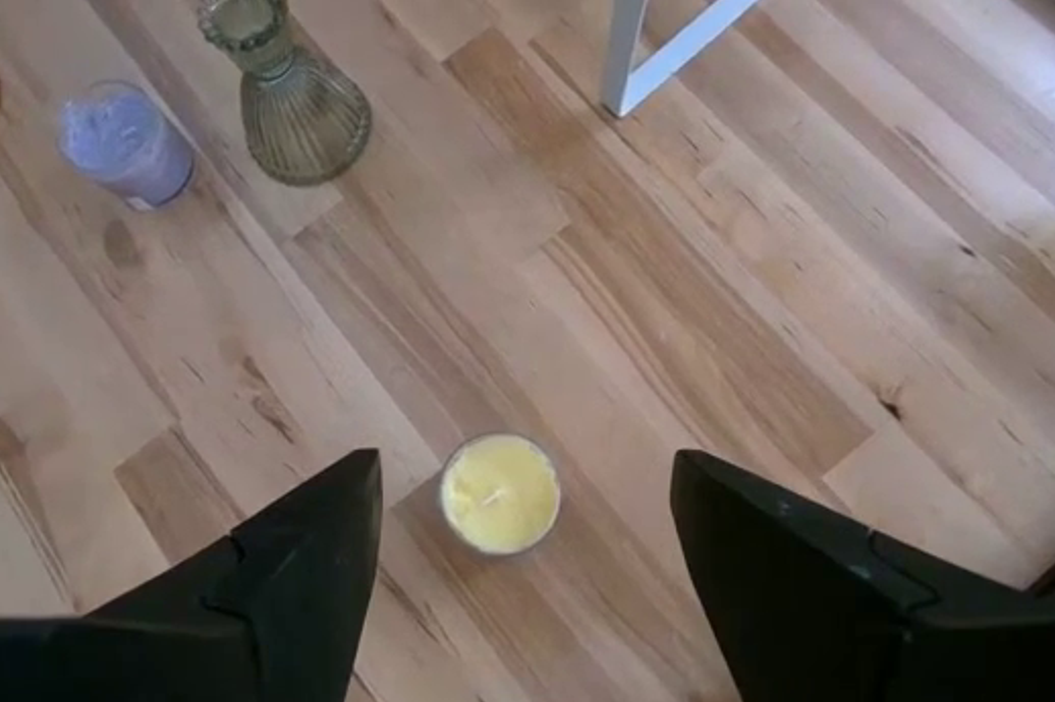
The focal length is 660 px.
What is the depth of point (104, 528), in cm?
32.0
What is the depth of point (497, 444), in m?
0.28
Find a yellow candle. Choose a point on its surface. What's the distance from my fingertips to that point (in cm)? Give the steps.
Where the fingertips would meet: at (542, 475), depth ≈ 10.9 cm
Yellow candle: at (497, 475), depth ≈ 27.9 cm
Forward = object depth - fingertip depth = 27.9 - 10.9 = 17.0 cm
Right of the fingertips ≈ -0.2 cm
Down from the fingertips ≈ 2.9 cm
Total distance = √(forward² + right² + down²) = √(17.0² + (-0.2)² + 2.9²) = 17.2 cm
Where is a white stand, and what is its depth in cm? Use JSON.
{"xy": [634, 92], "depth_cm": 34.7}
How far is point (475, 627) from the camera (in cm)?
29.8
